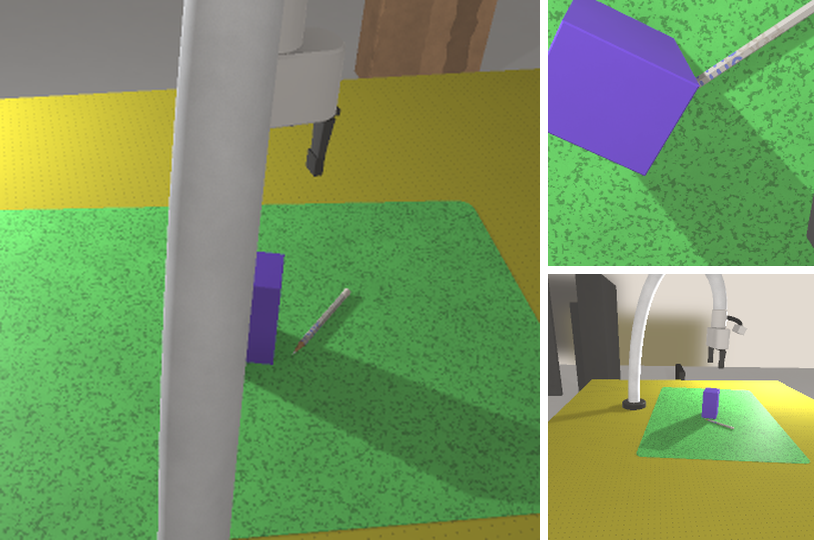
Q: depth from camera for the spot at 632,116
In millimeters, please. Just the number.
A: 205
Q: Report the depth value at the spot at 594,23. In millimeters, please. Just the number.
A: 210
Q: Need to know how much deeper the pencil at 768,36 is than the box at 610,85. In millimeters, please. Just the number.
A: 91
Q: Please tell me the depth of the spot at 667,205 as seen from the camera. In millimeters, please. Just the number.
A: 336
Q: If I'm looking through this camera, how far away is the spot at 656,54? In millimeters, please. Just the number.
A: 218
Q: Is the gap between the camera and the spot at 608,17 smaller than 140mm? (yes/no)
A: No
